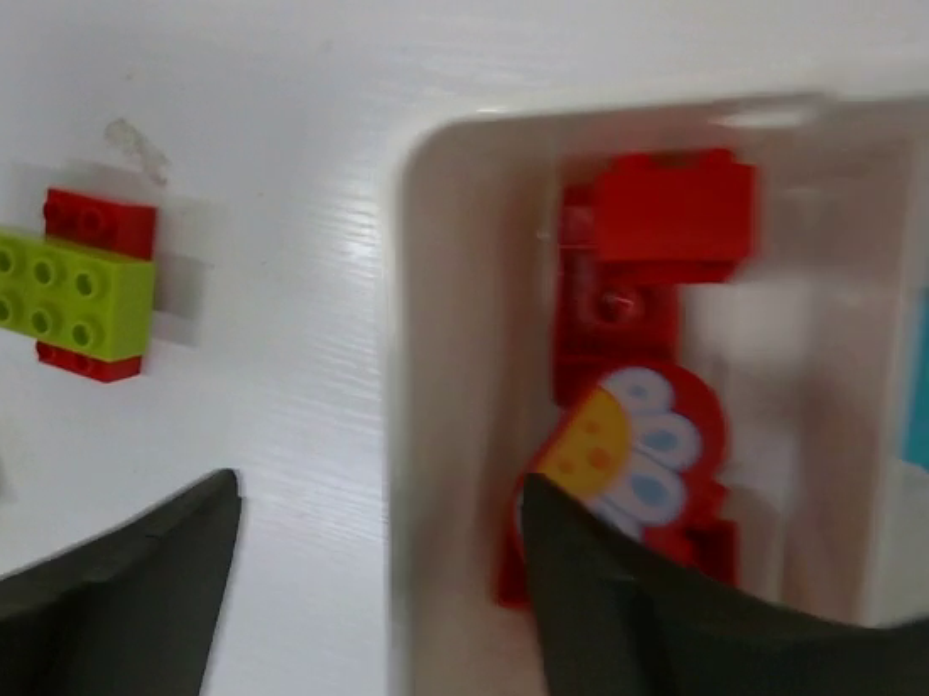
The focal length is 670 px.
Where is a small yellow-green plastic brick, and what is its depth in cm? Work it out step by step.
Location: (71, 296)
Edge pixels: (39, 341), (64, 242)
Size in the image = sqrt((64 - 39)^2 + (341 - 242)^2) = 102 px
Real size ≈ 3.2 cm
Depth = focal length * real size / size in the image = 670 * 3.2 / 102 = 21.0 cm
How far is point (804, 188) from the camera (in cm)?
17.0
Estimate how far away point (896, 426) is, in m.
0.123
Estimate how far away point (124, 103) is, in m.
0.229
